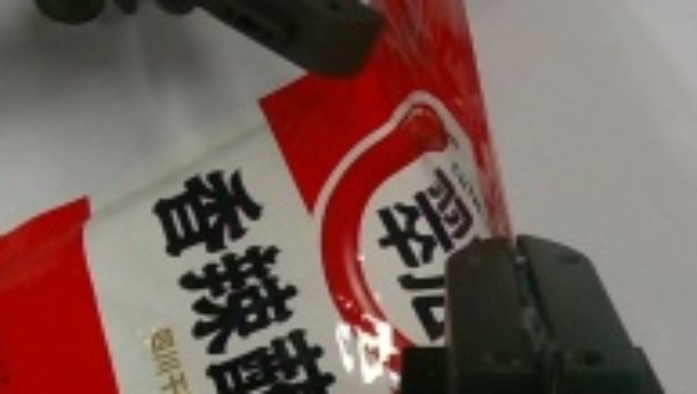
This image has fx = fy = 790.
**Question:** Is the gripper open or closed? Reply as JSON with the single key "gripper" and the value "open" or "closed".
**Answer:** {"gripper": "open"}

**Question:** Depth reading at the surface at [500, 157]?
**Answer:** The surface at [500, 157] lies at roughly 204 mm from the camera.

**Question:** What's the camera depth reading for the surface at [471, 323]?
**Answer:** The surface at [471, 323] has a depth from the camera of 88 mm.

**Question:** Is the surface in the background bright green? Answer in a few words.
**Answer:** No, it's greyish white.

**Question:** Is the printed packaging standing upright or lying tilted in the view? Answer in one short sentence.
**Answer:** It is lying tilted in the view.

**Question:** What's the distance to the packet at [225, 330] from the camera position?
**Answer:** Along the camera's viewing axis, the packet at [225, 330] is 195 mm out.

